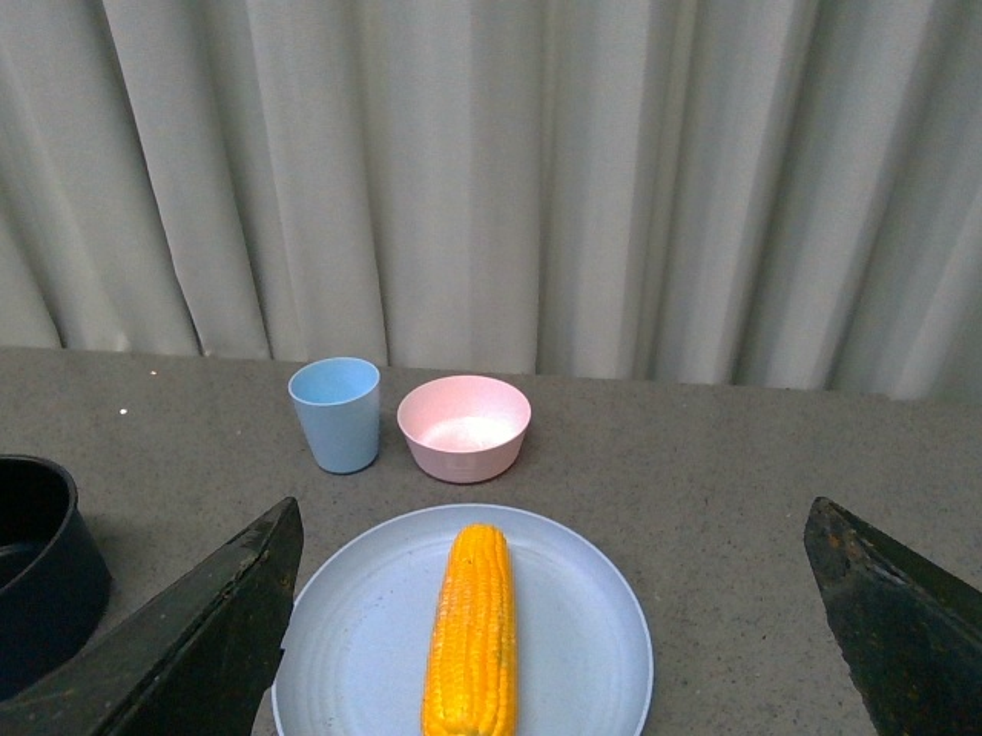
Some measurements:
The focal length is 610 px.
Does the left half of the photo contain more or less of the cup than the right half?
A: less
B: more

B

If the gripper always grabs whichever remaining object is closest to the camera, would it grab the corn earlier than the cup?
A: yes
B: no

A

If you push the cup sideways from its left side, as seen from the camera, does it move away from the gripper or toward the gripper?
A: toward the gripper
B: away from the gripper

A

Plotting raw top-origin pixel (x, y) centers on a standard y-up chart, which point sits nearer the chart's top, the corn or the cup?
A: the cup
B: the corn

B

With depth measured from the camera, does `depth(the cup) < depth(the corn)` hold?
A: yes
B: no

B

